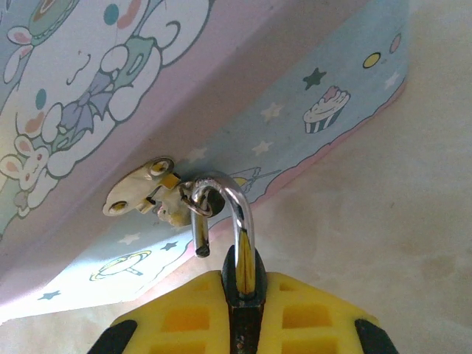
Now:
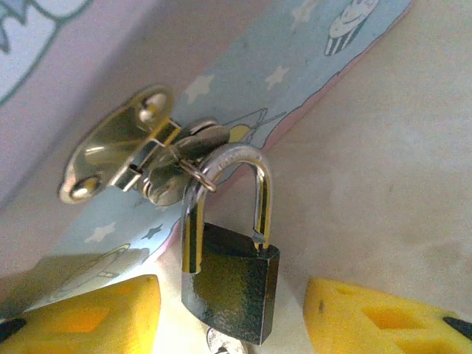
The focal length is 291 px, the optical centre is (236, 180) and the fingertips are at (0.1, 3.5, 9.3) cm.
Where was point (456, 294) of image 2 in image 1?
[445, 303]
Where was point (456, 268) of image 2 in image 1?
[448, 279]
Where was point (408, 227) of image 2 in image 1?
[405, 240]
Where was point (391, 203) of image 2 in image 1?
[392, 218]
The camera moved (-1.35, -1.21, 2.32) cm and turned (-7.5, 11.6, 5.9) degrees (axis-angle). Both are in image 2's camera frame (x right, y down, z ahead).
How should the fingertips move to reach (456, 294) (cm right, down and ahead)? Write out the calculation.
Same point in image 1: (445, 303)
Lens distortion: small
Without the rotation = (445, 303) rotated by (7.5, -11.6, -5.9) degrees = (368, 234)
Disparity in x = 368 - 456 = -88 px
Pixels from centre = 368 - 236 = 132 px
Depth = (focal length · move right - pixels from centre · move ahead) / disparity = (291 · (-1.35) - 132 · 2.32) / (-88) = (-392.85 - 306.24) / (-88) = -699.09 / (-88) = 7.9 cm
Right of the camera = (x - centre x) · depth / focal length = (456 - 236) · 7.9 / 291 = 6.0 cm
Down from the camera = (y - centre y) · depth / focal length = (294 - 180) · 7.9 / 291 = 3.1 cm
Offset = (right, down, depth) - fingertips = (6.0, 3.1, 7.9) - (0.1, 3.5, 9.3) = (5.9, -0.4, -1.4) cm
Between the fingers? no
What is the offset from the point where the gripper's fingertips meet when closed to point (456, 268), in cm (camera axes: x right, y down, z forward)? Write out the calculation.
Same point in image 1: (448, 279)
Lens distortion: small
Without the rotation = (448, 279) rotated by (7.5, -11.6, -5.9) degrees = (370, 213)
Disparity in x = 370 - 456 = -86 px
Pixels from centre = 370 - 236 = 134 px
Depth = (focal length · move right - pixels from centre · move ahead) / disparity = (291 · (-1.35) - 134 · 2.32) / (-86) = (-392.85 - 310.88) / (-86) = -703.73 / (-86) = 8.2 cm
Right of the camera = (x - centre x) · depth / focal length = (456 - 236) · 8.2 / 291 = 6.2 cm
Down from the camera = (y - centre y) · depth / focal length = (268 - 180) · 8.2 / 291 = 2.5 cm
Offset = (right, down, depth) - fingertips = (6.2, 2.5, 8.2) - (0.1, 3.5, 9.3) = (6.1, -1.0, -1.1) cm
Between the fingers? no
